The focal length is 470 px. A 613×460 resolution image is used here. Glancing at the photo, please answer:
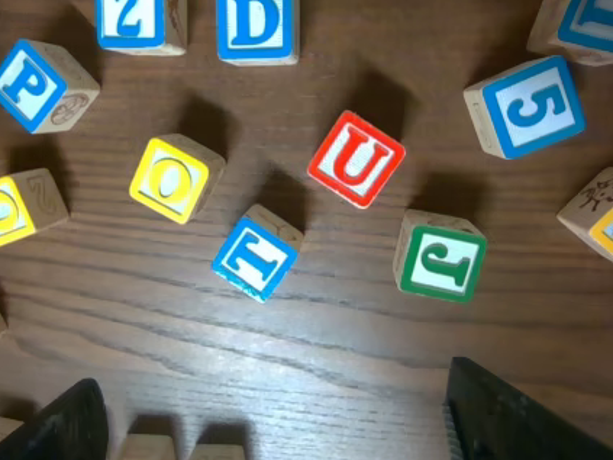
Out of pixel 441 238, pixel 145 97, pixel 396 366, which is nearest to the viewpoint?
pixel 441 238

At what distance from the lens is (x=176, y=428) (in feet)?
0.89

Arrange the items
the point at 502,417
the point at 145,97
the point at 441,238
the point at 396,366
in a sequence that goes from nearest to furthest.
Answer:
1. the point at 502,417
2. the point at 441,238
3. the point at 145,97
4. the point at 396,366

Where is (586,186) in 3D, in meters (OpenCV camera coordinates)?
(0.121, -0.019, 0.216)

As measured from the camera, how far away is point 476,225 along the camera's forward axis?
0.23 meters

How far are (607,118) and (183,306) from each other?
21.6cm

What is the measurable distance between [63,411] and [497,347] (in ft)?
0.71

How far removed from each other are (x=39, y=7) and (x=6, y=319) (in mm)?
175

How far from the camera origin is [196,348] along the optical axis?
25.6 cm

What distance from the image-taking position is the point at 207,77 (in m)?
0.22

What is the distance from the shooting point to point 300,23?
0.21 m

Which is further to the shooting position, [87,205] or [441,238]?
[87,205]

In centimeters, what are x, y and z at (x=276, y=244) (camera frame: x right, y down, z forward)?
(-1.4, 0.6, 20.4)

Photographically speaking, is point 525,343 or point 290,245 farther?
point 525,343

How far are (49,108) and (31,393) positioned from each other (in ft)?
0.60

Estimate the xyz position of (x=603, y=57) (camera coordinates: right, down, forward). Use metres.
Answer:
(0.109, -0.064, 0.184)

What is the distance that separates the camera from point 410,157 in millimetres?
221

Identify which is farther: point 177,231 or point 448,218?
point 177,231

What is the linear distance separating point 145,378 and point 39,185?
0.400 feet

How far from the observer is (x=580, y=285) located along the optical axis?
0.23 meters

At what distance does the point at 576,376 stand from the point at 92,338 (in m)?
0.26

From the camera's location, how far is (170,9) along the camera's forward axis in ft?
0.63

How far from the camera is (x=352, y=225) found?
9.09 inches
